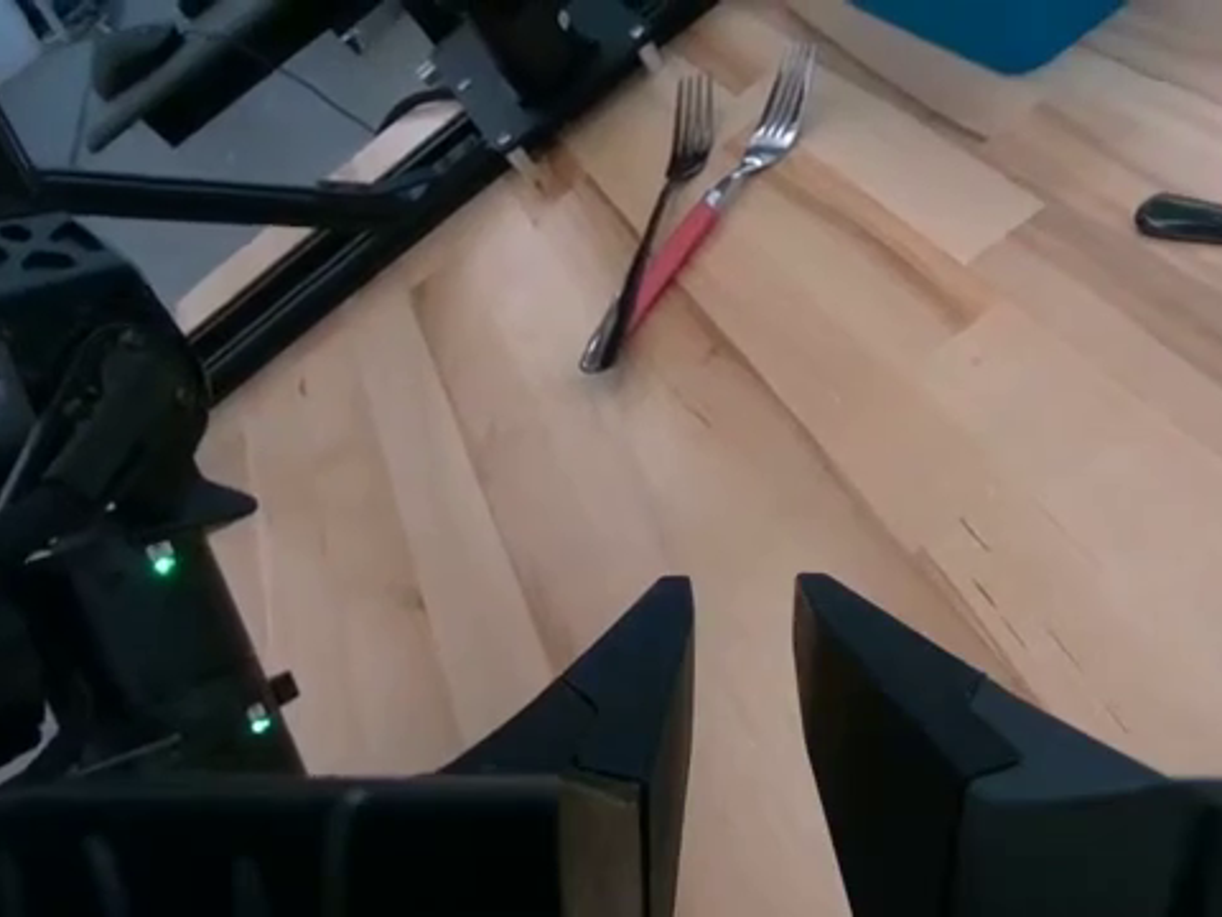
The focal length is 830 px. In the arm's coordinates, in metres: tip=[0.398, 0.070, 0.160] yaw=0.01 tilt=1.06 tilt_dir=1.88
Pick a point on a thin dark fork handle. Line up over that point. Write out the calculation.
Thin dark fork handle: pixel (1174, 217)
Where the gripper would land: (994, 841)
Error right in the image: about 0.110 m
Error up in the image: about 0.201 m
Image right, in the arm's axes = (cos(yaw), sin(yaw)) = (cos(0.01), sin(0.01)) = (1.000, 0.010)
Image up, in the arm's axes = (-sin(yaw), cos(yaw)) = (-0.010, 1.000)
Move = error right * image right + error up * image up = 0.110 * (1.000, 0.010) + 0.201 * (-0.010, 1.000) = (0.108, 0.202) m
New position = tip + move = (0.398, 0.070) + (0.108, 0.202) = (0.506, 0.272) m
Distance to move = sqrt(0.108^2 + 0.202^2) = 0.229 m
Already lined up (within 0.02 m)? 0.229 >= 0.02, so no
